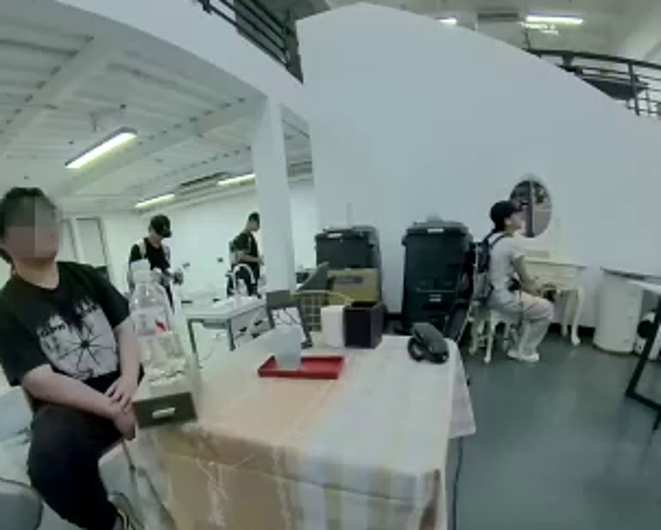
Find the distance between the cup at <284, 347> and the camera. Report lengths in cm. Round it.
75 cm

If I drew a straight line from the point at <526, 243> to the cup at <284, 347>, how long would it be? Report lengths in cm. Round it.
321 cm

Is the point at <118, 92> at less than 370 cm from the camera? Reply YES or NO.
YES

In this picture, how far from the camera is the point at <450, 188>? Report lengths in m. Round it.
3.35 m

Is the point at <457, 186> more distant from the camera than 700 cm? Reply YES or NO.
NO

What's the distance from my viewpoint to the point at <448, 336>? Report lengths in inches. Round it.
111 in

